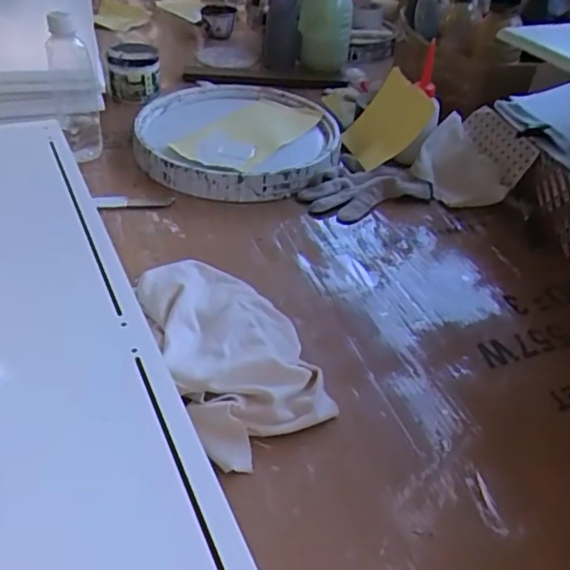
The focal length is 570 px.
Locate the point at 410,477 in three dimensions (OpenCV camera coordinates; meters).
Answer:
(0.095, 0.146, 0.430)

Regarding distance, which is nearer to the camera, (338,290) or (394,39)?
(338,290)

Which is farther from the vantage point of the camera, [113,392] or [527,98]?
[527,98]

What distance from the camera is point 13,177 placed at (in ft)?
2.163

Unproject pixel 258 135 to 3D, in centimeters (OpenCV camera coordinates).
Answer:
(-3.9, -21.9, 82.9)

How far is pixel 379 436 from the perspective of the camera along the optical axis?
0.463 metres

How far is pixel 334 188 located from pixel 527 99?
255mm

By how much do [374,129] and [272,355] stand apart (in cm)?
44.3

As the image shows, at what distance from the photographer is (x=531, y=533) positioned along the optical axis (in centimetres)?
40.1

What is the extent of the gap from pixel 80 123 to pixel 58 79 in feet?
0.279

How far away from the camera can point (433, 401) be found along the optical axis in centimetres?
49.1

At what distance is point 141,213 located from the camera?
70.3cm

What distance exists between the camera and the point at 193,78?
967mm

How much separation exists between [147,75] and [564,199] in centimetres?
62.8

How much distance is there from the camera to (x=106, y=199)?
70.6 centimetres

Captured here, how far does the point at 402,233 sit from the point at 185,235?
0.262 m

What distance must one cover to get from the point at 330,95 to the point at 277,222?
316 millimetres

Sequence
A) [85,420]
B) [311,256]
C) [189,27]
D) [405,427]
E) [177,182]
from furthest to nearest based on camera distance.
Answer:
[189,27]
[177,182]
[311,256]
[405,427]
[85,420]

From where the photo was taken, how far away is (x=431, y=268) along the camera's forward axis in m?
0.638

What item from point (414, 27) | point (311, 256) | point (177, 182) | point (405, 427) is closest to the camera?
point (405, 427)

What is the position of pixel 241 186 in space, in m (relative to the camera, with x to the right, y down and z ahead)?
(-0.055, -0.125, 0.720)

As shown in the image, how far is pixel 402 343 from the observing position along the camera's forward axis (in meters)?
0.547
